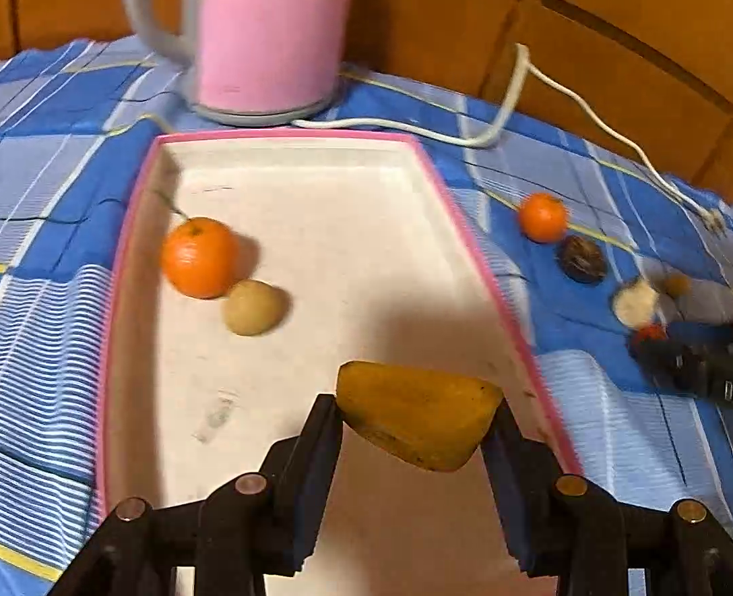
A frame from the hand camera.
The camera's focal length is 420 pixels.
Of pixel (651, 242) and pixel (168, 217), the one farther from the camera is pixel (651, 242).
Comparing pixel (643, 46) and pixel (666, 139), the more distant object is pixel (666, 139).
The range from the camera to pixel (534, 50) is 41.1 centimetres.
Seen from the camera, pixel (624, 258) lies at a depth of 32.0 centimetres.
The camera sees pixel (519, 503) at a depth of 7.1 centimetres.
